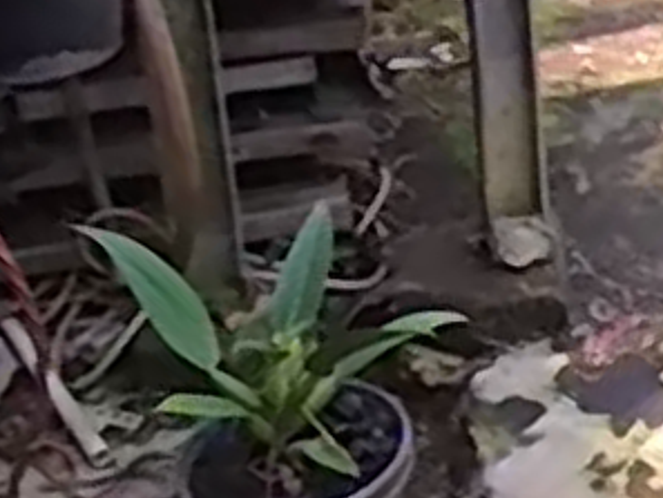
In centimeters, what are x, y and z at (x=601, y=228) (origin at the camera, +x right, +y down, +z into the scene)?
(36.4, -2.7, 200.6)

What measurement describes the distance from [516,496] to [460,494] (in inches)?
5.58

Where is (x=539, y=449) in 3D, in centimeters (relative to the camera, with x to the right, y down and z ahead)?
(21.5, 20.7, 154.5)

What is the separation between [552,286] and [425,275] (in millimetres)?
150

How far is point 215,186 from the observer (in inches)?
66.80

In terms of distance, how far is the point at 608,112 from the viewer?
2.235m

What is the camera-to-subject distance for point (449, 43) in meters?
2.569

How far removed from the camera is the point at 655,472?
4.839ft

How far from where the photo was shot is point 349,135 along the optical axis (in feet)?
6.081

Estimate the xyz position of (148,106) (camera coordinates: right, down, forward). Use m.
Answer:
(-0.205, -0.161, 1.700)

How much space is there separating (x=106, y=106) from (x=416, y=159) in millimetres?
563

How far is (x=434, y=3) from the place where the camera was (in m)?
2.840

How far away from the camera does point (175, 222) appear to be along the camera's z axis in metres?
1.719

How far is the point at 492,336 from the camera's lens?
174.5 centimetres

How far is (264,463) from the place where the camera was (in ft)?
3.510

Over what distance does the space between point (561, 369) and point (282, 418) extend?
0.685m
